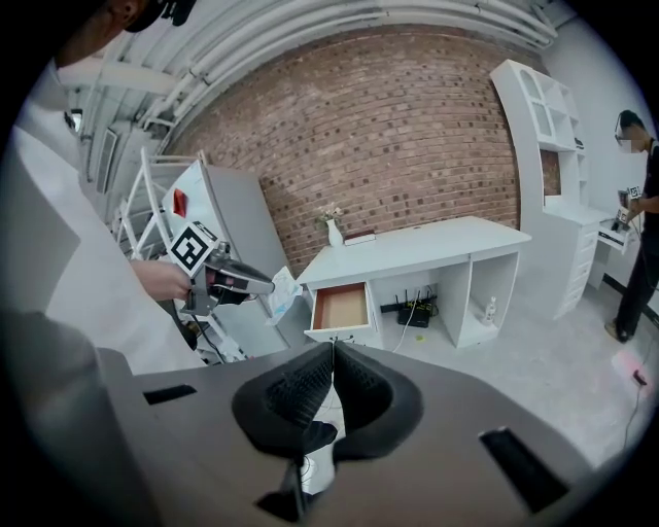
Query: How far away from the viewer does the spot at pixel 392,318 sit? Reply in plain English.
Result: In this image, the depth of the spot at pixel 392,318 is roughly 1.395 m.
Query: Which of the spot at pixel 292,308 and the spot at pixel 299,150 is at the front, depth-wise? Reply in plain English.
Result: Looking at the spot at pixel 292,308 and the spot at pixel 299,150, what sits nearer the lens is the spot at pixel 299,150.
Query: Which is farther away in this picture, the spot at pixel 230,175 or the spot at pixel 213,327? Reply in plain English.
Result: Of the spot at pixel 230,175 and the spot at pixel 213,327, the camera is farther from the spot at pixel 213,327.
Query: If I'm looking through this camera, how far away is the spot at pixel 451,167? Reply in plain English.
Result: Along the camera's viewing axis, the spot at pixel 451,167 is 0.932 m out.
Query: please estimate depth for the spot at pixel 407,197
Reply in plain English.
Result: The estimated depth of the spot at pixel 407,197 from the camera is 1.101 m.
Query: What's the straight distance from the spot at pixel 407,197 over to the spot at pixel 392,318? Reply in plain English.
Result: The distance of the spot at pixel 407,197 from the spot at pixel 392,318 is about 1.101 m.
